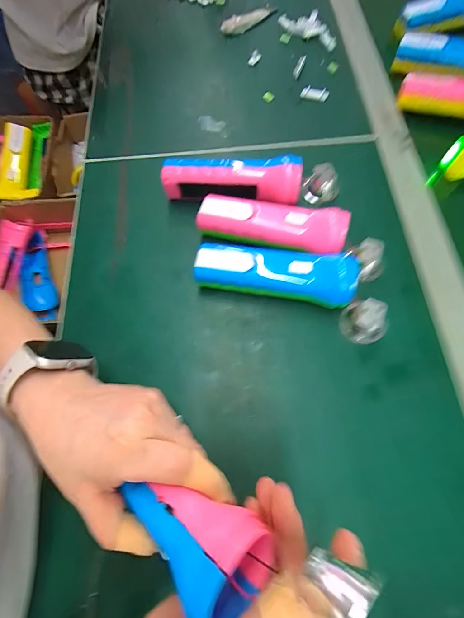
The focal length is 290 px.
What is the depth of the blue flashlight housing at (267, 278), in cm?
30.5
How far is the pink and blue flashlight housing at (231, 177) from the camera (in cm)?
34.3
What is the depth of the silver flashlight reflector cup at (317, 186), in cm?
35.2
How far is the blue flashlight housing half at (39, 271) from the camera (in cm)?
52.5
